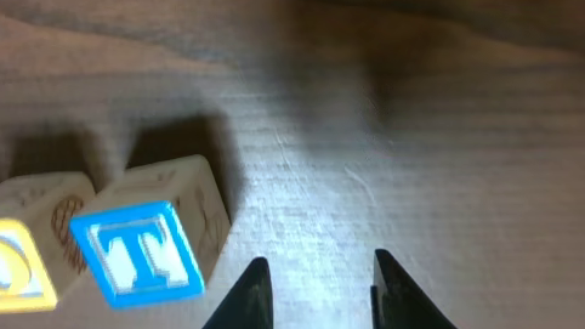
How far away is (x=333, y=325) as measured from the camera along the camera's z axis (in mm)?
149

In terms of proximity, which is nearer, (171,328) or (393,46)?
(393,46)

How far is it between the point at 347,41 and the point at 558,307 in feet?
0.392

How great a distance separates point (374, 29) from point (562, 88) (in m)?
0.057

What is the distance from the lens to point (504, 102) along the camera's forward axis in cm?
11.1

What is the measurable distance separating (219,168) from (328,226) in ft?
0.134

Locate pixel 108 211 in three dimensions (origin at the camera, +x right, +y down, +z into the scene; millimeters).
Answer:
(-47, 12, 104)

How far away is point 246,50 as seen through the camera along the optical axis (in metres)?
0.113

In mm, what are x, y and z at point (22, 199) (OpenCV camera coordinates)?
(-81, 10, 122)

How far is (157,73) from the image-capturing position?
0.388ft

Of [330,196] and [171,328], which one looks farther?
[171,328]

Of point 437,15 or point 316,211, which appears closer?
point 437,15

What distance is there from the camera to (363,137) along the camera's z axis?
0.119 metres

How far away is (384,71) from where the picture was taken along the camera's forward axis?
0.111 m

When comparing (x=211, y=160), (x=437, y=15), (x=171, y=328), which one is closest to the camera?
(x=437, y=15)

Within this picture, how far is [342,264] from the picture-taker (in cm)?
13.8

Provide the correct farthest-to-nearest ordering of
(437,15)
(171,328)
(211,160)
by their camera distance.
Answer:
(171,328) > (211,160) > (437,15)

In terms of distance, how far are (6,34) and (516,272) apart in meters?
0.179

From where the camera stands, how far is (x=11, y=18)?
0.382ft

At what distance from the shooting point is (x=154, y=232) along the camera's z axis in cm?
10.4

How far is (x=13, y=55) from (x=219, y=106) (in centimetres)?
6.4

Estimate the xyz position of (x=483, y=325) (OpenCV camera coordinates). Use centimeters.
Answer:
(7.0, 5.9, 14.2)

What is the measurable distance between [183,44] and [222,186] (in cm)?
4.6
